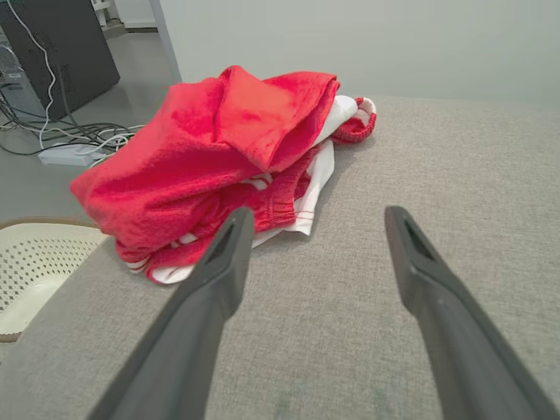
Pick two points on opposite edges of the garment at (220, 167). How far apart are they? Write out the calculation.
Actual span ~ 24.6 cm
Edges: (89, 215), (375, 111)
Span in pixels = sqrt((375 - 89)**2 + (215 - 111)**2) = 304 px
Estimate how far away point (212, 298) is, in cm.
7.5
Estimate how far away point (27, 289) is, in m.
0.676
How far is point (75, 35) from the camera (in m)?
1.168
